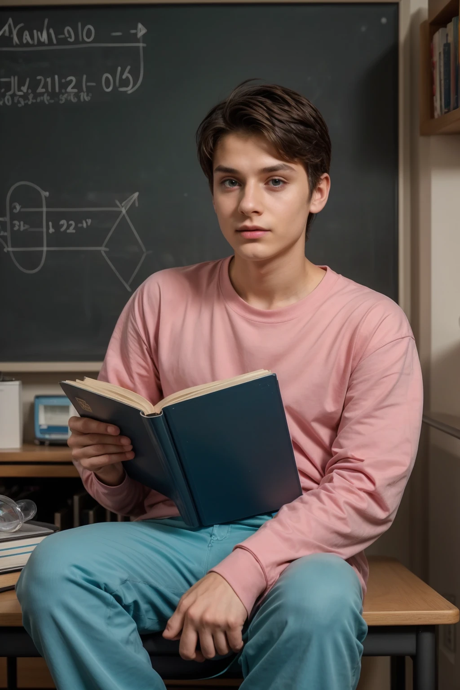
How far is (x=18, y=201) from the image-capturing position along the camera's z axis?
2072 mm

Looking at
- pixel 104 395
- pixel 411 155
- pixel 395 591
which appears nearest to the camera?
pixel 104 395

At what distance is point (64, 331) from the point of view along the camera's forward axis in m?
2.08

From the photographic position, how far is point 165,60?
2.04 m

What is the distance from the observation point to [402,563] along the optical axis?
2.05m

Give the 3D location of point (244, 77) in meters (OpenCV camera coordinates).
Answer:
(0.04, -0.78, 2.03)

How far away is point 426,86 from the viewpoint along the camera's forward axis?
6.23 feet

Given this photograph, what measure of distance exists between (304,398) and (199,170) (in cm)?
99

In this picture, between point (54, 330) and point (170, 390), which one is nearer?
point (170, 390)

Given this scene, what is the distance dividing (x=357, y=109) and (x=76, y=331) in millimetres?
1054

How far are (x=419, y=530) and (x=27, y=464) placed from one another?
44.6 inches

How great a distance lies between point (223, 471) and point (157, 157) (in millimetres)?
1209

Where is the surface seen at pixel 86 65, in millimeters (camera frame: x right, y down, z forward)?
(-424, -823, 2047)

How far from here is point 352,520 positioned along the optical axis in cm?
114

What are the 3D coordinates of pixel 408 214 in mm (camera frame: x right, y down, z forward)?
(523, -384, 2035)

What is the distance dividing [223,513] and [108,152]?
4.12 ft

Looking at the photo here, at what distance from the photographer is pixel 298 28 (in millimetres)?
2018

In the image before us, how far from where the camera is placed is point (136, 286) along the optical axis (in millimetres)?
2074

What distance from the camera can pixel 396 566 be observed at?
1536 millimetres

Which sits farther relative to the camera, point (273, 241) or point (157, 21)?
point (157, 21)

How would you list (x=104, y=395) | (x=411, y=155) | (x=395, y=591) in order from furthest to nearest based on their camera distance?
(x=411, y=155) > (x=395, y=591) > (x=104, y=395)

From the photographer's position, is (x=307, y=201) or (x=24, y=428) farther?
(x=24, y=428)

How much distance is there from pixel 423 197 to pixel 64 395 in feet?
3.86
